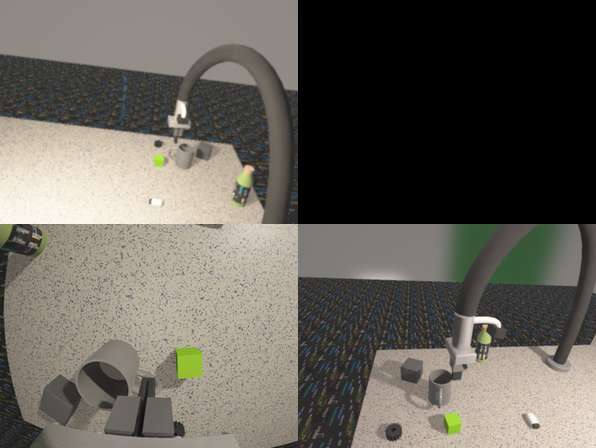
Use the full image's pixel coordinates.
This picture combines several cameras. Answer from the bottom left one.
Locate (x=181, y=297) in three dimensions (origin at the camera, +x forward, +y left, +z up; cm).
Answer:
(23.5, -4.6, 5.6)

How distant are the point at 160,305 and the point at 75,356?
16.2cm

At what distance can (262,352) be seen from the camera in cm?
24.3

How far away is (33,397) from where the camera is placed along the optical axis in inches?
11.82

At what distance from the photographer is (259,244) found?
0.204 meters

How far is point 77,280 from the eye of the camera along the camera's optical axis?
0.239m

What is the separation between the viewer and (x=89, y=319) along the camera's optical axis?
252 millimetres

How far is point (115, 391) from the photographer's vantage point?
23.1cm

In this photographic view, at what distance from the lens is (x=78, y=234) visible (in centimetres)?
22.2

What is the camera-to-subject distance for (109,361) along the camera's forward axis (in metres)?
0.175

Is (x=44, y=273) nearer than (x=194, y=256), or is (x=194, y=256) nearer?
(x=194, y=256)

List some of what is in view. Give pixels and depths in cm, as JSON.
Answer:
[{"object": "bottle", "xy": [11, 237], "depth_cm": 15.0}, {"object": "mug", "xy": [107, 378], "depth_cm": 25.9}, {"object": "cube", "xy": [189, 363], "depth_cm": 22.1}]

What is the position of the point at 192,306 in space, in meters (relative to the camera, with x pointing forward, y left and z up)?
(0.236, -0.062, 0.043)

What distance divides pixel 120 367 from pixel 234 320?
7.08 inches

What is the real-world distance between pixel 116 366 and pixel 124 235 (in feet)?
0.610
